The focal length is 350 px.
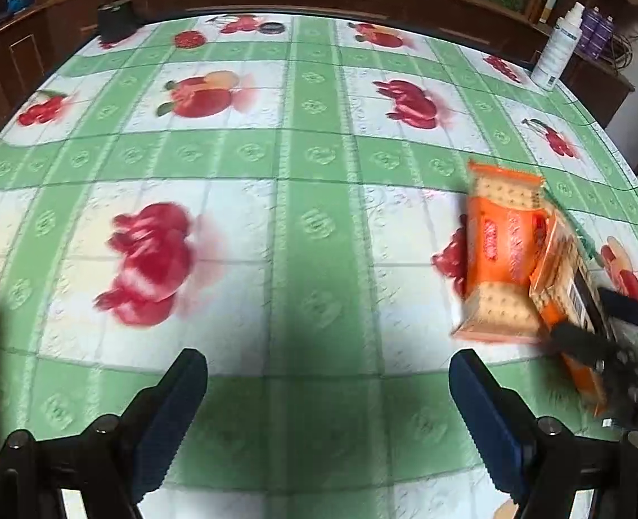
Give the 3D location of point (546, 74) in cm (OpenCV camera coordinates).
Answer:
(37.0, -30.5, 41.8)

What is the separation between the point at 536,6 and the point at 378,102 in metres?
1.219

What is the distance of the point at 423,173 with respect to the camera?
10.29 inches

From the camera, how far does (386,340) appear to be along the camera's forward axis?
18.5 cm

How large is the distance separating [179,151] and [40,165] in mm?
140

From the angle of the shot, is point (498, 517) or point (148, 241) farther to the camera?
point (148, 241)

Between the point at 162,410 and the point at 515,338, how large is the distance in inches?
7.76

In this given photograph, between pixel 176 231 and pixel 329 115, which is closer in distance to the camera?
pixel 176 231

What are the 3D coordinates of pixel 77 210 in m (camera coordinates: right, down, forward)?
(-0.175, -0.036, 0.205)

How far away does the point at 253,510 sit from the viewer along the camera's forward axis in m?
0.130

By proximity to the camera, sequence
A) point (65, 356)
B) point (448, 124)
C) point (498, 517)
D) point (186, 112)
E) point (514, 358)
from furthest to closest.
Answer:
point (448, 124), point (186, 112), point (514, 358), point (65, 356), point (498, 517)

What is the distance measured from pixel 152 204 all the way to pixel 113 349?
101 mm

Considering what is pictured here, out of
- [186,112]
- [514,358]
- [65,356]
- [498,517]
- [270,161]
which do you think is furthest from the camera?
[186,112]

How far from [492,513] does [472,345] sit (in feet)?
0.337

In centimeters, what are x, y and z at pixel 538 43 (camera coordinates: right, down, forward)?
(85.5, -85.7, 96.0)

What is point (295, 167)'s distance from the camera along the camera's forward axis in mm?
247

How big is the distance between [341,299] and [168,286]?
10.0 centimetres

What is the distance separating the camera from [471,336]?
0.623ft

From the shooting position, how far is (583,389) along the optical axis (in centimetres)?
16.9

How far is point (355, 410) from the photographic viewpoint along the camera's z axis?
163 mm

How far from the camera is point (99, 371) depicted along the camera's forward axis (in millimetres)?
154

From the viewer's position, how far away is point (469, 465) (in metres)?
0.149

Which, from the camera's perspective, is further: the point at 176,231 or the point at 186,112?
the point at 186,112
